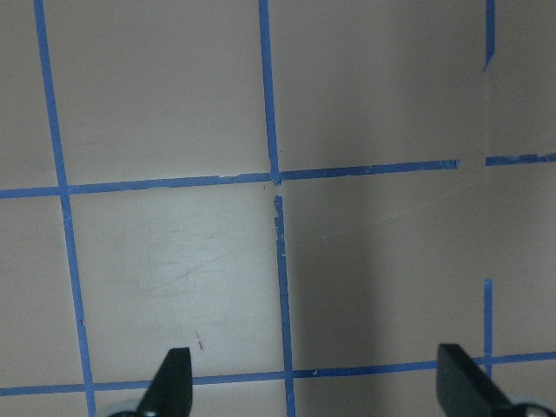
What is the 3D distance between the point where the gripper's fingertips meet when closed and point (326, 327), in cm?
32.9

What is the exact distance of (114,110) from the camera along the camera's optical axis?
1.442 feet

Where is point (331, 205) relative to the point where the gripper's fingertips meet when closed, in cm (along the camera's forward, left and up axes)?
(29.6, -4.4, 6.1)

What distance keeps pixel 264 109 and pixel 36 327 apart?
0.368m

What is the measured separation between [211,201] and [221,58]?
0.156 metres

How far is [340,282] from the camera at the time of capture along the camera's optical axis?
18.47 inches

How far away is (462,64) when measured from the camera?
436mm

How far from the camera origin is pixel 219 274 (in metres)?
0.466

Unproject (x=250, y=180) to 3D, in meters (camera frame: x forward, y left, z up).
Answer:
(0.452, 0.035, 0.031)

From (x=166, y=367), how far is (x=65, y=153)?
15.42 inches

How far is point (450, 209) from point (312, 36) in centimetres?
24.7

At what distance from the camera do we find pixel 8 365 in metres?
0.478

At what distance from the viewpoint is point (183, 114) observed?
441 millimetres

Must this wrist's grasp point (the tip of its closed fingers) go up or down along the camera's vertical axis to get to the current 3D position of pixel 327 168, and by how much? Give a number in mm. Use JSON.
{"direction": "up", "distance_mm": 102}

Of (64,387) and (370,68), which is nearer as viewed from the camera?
(370,68)

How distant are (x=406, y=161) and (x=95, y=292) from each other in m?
0.388

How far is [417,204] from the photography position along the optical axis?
45.7cm

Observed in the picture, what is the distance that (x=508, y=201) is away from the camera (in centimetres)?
45.7

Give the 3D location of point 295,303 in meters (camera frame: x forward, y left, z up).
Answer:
(0.472, -0.016, -0.113)

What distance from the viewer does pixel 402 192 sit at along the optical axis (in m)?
0.455

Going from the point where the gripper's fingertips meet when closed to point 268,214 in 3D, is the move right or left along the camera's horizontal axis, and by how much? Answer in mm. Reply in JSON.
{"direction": "left", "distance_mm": 28}

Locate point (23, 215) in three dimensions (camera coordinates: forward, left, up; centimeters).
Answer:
(45.4, 29.2, -0.9)

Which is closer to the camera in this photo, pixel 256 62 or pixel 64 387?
pixel 256 62

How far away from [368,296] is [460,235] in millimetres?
126

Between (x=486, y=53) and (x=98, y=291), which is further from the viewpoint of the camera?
(x=98, y=291)
